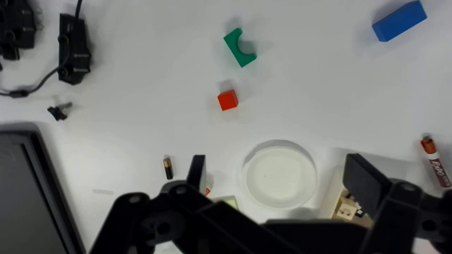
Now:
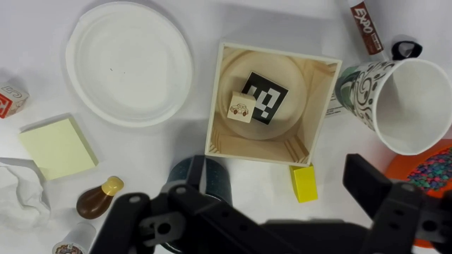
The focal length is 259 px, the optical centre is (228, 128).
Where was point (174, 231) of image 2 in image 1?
on the gripper
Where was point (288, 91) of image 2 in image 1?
hidden
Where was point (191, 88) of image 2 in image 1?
[312, 191]
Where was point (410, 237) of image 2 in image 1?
on the gripper
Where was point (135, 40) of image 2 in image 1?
[283, 163]
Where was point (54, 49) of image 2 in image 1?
[235, 162]
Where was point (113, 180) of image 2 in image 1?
hidden
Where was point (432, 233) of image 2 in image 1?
on the gripper
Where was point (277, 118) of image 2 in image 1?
hidden
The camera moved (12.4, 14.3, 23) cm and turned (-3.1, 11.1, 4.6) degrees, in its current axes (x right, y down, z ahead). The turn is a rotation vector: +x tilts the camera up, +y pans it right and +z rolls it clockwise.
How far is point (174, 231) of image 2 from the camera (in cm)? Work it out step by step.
Match in image 1: it moves with the camera, so can't triangulate
Estimated depth ≈ 11.6 cm
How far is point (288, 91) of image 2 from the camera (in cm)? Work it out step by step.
Match in image 1: hidden, so can't triangulate
Estimated depth ≈ 33.6 cm
